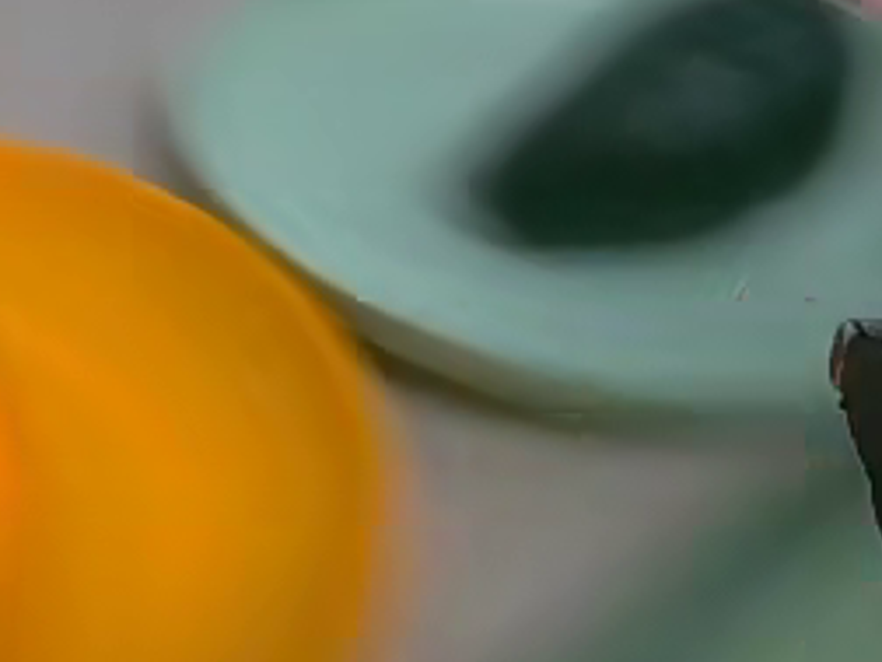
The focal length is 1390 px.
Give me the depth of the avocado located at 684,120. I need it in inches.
11.0 inches
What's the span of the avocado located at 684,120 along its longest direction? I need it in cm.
8.2 centimetres
